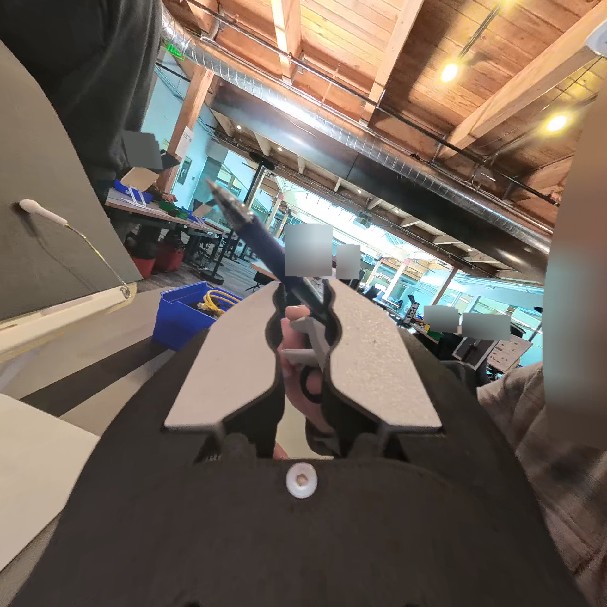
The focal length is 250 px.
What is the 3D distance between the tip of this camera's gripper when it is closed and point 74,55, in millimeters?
979

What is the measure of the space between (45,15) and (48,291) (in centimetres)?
85.2

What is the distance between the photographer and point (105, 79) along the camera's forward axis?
717mm

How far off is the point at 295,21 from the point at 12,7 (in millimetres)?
3595

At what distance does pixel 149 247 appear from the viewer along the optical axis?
2512 mm

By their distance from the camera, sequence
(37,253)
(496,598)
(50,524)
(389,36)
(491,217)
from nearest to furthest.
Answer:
(496,598) < (37,253) < (50,524) < (389,36) < (491,217)

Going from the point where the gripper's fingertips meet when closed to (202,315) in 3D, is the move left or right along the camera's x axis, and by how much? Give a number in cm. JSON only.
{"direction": "left", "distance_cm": 19.0}

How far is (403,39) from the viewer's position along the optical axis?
226.2 cm

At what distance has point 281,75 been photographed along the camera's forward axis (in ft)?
12.147

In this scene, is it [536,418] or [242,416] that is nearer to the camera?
[242,416]

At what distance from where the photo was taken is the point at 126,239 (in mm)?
2800

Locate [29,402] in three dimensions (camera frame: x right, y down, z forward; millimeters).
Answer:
(-311, 113, 289)

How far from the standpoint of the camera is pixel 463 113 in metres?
3.254

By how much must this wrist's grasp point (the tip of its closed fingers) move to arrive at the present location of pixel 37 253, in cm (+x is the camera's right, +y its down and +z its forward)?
(-19.8, -2.7, 4.6)

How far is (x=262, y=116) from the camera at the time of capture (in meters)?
4.029

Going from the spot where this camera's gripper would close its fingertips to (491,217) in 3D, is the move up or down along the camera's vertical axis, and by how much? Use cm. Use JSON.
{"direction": "up", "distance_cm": 125.5}

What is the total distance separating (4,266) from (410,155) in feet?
14.574

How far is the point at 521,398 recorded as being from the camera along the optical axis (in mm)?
344

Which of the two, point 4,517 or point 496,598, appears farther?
point 4,517

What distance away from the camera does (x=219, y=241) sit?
16.240 ft

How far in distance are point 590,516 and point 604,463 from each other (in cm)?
5.3

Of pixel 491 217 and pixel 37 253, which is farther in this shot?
pixel 491 217

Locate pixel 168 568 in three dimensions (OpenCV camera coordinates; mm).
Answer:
(-21, 41, 39)

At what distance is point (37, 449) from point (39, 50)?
35.48 inches

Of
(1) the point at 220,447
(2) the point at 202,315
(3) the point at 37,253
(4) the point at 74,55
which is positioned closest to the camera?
(1) the point at 220,447

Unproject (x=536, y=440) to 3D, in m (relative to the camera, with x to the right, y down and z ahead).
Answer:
(0.288, 0.170, 0.315)

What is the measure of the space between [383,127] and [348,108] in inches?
23.35
